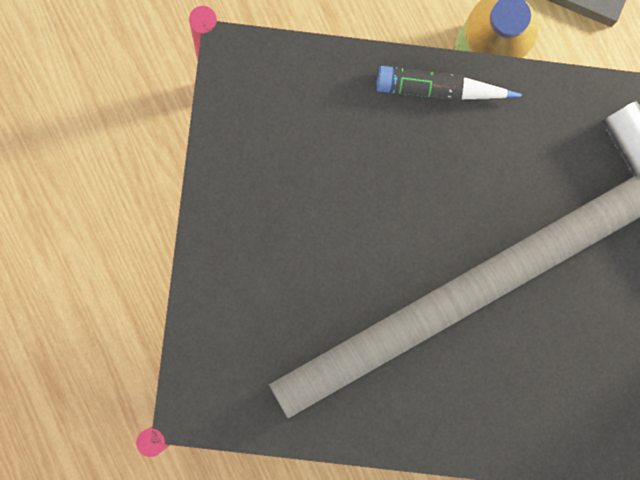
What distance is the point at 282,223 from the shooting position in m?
1.04

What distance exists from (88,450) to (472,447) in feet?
1.26

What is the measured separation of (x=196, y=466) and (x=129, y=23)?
0.37 meters

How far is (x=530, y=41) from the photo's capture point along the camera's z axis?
121.5 cm

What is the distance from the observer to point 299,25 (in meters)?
1.31

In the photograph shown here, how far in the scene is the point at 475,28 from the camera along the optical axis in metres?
1.21

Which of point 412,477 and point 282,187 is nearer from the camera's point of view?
point 282,187

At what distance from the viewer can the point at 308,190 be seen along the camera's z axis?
103.9cm

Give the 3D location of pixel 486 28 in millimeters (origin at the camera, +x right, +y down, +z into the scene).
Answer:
(128, -162, 1202)

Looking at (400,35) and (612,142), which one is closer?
(612,142)

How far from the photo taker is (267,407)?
1.03 m

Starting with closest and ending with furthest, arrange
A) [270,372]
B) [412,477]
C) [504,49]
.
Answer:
[270,372] < [504,49] < [412,477]

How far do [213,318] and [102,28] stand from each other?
378 mm

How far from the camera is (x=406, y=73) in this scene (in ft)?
3.39

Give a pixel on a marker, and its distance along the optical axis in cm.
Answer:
(436, 85), 103.2 cm

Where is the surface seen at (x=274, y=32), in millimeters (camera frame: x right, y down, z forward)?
(-30, -139, 1048)

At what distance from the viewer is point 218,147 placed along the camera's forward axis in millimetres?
1040

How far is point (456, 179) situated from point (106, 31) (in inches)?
15.81
